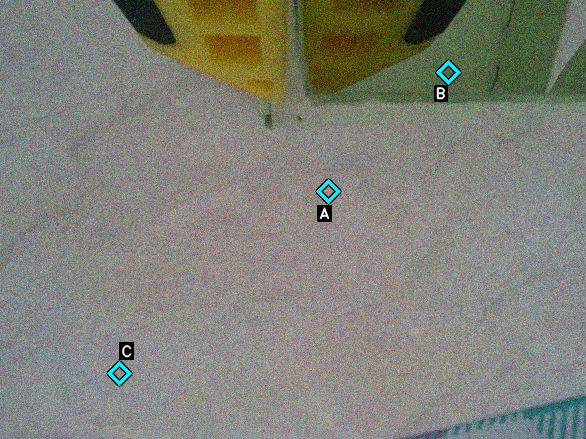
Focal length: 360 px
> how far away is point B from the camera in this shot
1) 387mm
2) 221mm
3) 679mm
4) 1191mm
2
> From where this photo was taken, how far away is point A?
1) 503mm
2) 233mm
2
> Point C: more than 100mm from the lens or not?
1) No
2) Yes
2
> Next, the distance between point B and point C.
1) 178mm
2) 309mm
2
